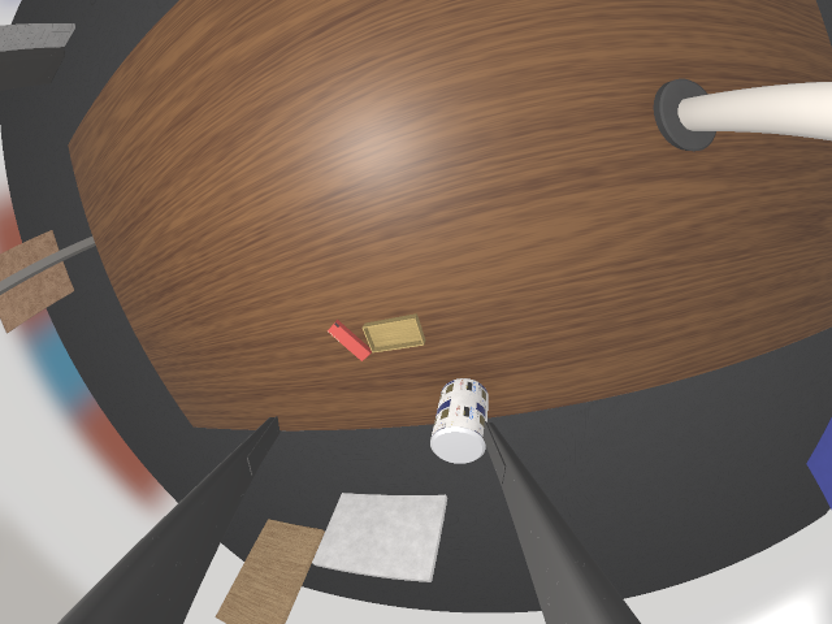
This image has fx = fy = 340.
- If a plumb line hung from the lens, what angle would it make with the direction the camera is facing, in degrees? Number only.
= 29
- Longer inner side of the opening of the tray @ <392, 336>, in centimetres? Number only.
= 7.8
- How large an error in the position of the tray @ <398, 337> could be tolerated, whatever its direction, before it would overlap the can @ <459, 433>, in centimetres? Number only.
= 7.7
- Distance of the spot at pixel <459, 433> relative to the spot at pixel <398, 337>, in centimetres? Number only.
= 16.3
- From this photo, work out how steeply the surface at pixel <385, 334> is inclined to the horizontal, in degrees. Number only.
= 0
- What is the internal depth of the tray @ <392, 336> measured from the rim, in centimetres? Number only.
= 1.2
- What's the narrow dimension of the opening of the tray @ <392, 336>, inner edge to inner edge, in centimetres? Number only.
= 4.0
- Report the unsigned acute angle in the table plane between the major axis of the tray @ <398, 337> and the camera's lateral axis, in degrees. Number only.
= 17
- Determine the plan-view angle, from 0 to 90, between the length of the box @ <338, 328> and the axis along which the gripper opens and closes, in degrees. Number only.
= 41
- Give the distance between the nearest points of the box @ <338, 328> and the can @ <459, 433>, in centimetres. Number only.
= 12.2
